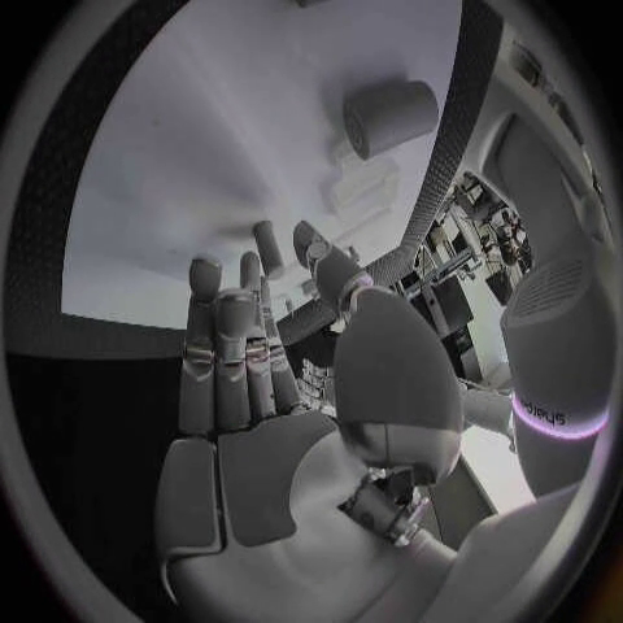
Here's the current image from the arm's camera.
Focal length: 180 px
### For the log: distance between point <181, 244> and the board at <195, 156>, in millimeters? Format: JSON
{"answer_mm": 66}

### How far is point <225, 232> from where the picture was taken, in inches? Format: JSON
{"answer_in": 5.3}

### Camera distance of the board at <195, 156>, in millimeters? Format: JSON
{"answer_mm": 74}

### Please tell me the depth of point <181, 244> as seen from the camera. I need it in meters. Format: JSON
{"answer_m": 0.118}

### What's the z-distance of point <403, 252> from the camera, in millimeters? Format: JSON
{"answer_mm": 406}

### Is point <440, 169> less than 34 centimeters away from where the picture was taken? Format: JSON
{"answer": true}

